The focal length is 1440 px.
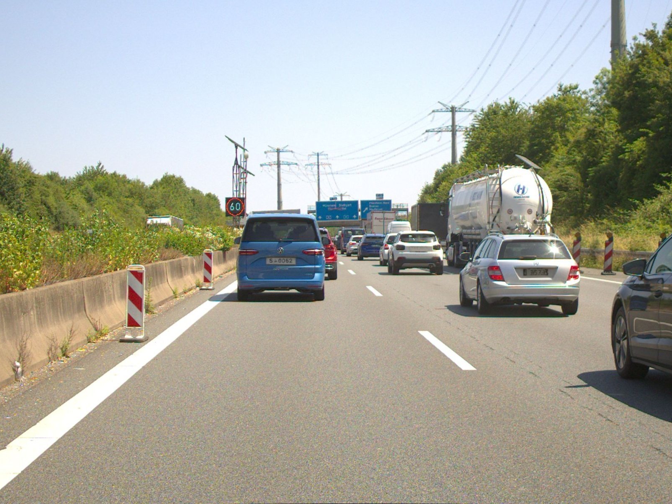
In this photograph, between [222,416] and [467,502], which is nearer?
[467,502]

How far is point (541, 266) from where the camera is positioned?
24.7 m

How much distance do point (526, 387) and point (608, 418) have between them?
7.59 ft

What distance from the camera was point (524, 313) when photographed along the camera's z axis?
2585cm

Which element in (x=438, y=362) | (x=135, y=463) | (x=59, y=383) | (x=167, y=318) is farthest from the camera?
(x=167, y=318)

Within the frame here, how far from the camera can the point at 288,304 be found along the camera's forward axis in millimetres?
28580

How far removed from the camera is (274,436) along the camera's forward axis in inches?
416

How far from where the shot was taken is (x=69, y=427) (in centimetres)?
1096

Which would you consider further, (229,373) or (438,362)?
(438,362)

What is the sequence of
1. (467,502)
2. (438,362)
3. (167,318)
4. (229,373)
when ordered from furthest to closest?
(167,318) → (438,362) → (229,373) → (467,502)

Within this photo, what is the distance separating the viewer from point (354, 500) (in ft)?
26.4

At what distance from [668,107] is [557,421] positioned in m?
66.8

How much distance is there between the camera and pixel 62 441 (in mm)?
10288

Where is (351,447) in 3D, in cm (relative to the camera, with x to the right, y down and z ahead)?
(11, 135, 1001)

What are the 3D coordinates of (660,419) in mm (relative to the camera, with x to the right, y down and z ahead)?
(2556, 1314, 11346)

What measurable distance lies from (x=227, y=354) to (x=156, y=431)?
21.6 ft

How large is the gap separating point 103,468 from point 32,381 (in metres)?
5.22

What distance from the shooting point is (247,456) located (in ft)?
31.9

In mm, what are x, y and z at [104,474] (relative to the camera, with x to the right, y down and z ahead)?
(-1420, 1358, 8853)

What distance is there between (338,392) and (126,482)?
4.94 m

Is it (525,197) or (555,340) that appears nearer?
(555,340)

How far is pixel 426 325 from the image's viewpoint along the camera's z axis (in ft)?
74.5

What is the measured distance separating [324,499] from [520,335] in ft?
41.4
